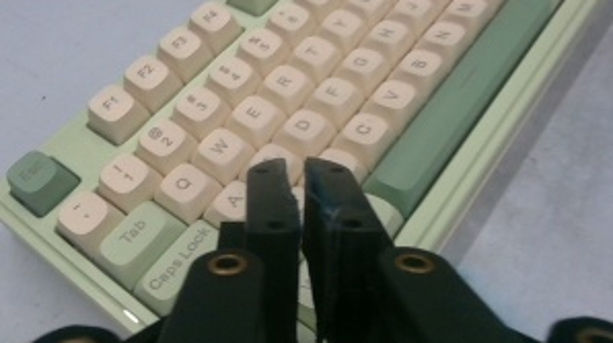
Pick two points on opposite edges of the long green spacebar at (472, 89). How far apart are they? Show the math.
Physical span ≈ 1.7 cm
Edges: (450, 74), (489, 101)
Apparent span = √((489 - 450)² + (101 - 74)²) = 47 px
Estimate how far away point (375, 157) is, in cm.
15.1
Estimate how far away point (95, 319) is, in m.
0.165
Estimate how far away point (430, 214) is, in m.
0.143
